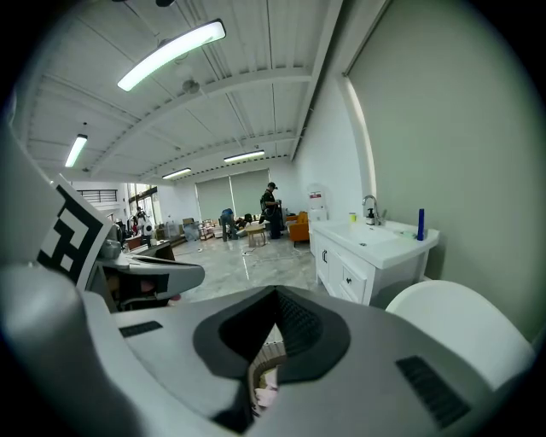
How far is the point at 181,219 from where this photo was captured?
4.668 meters

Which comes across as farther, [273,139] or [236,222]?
[236,222]

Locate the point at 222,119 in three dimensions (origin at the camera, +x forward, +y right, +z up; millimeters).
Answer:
(2015, -1045, 2005)

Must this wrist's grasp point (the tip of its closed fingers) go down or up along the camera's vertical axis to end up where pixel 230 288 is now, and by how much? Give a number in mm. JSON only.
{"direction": "down", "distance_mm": 890}

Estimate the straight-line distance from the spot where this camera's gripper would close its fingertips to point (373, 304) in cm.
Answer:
73.4

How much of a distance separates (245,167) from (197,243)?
3395 millimetres

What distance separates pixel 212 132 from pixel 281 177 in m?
2.969

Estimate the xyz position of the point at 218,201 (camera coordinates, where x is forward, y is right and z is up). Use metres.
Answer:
(4.838, -2.264, 0.815)

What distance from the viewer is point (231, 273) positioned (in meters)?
2.052

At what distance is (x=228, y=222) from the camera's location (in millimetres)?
4289

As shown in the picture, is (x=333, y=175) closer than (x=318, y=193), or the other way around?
(x=333, y=175)

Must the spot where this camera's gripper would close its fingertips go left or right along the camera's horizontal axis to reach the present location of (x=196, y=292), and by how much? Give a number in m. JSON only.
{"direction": "left", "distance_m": 1.142}

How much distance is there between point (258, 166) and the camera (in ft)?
15.411

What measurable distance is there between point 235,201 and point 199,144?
2515 mm

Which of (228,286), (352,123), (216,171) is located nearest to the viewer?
(352,123)

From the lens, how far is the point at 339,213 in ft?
5.689

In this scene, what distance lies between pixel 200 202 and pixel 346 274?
5.452 meters

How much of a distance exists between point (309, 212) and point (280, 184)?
9.433 ft

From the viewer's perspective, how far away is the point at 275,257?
98.61 inches

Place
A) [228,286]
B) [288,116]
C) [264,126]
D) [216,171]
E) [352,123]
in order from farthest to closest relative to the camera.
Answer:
[216,171] > [264,126] > [288,116] > [228,286] > [352,123]

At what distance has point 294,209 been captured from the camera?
4993mm

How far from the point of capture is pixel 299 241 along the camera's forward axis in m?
3.214

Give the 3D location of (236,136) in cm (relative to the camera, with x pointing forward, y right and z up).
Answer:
(276.2, -95.8, 208.3)

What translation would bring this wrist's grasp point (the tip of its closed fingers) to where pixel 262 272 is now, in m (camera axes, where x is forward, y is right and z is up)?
(1.872, -0.207, -0.772)

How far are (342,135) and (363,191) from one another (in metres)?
0.734

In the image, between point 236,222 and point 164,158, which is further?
point 236,222

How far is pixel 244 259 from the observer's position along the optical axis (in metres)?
2.564
